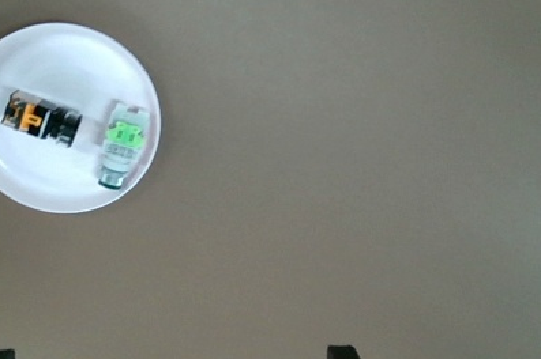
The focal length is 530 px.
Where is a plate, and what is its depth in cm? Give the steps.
Position in the image: (68, 64)
Endpoints: (61, 23), (61, 212)
Size in the image = 212 − 23 = 189 px
Physical size ≈ 18.4 cm
Distance = focal length × physical size / size in the image = 530 × 18.4 / 189 = 51.6 cm
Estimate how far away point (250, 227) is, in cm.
57.2
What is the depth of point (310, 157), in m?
0.56
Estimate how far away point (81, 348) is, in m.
0.59
